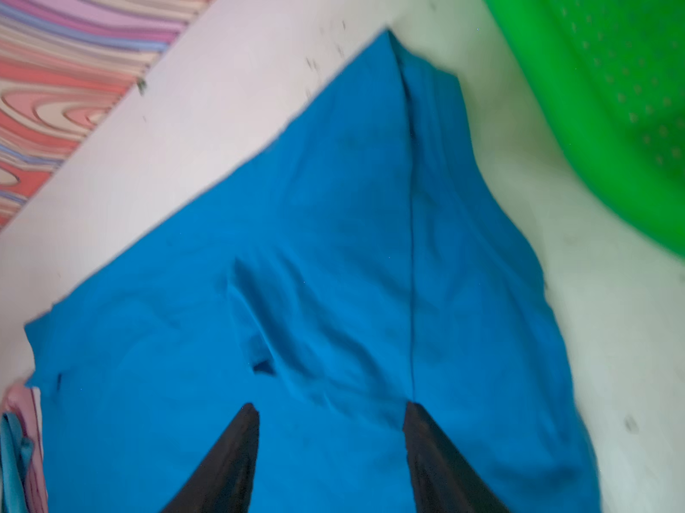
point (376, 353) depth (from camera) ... 20.1 centimetres.
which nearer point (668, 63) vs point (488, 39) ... Point (668, 63).
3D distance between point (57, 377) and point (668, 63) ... 64.5 centimetres.
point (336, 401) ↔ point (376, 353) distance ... 4.3 centimetres.
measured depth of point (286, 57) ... 26.4 centimetres.
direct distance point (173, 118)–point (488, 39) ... 32.2 centimetres.
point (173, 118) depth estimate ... 32.6 centimetres.
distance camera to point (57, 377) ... 37.4 centimetres.
